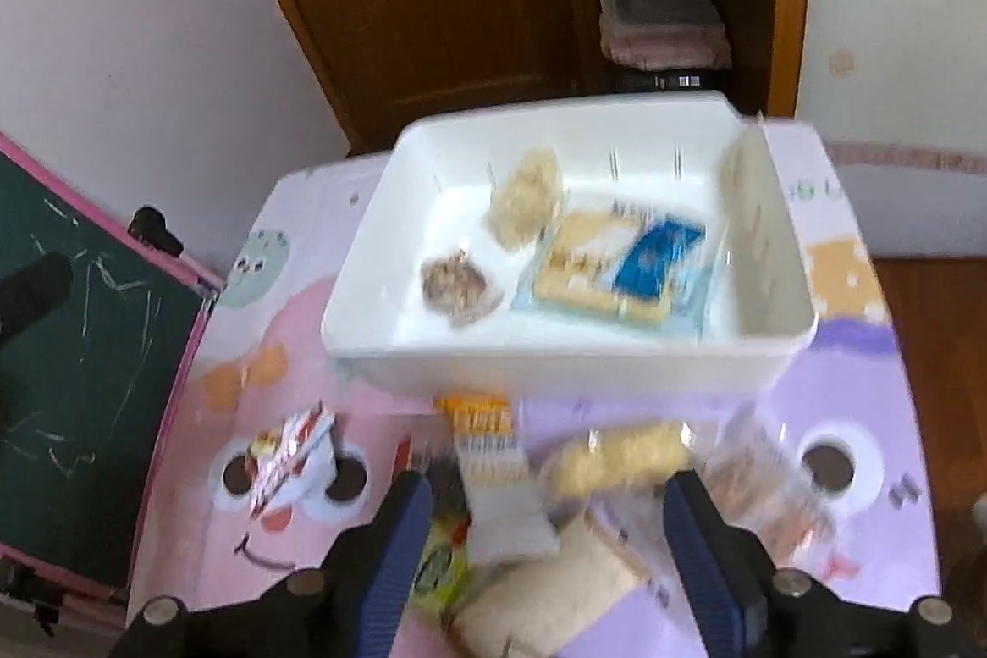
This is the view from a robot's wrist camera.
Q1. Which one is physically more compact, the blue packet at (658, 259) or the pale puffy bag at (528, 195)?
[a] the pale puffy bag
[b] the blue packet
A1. [a] the pale puffy bag

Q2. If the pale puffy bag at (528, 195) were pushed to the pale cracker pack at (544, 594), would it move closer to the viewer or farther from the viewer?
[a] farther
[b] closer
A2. [b] closer

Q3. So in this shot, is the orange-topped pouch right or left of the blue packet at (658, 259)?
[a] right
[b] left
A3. [b] left

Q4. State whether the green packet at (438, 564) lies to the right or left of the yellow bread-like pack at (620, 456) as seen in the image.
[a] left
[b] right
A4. [a] left

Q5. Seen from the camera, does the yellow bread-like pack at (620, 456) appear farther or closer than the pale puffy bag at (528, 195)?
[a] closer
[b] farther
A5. [a] closer

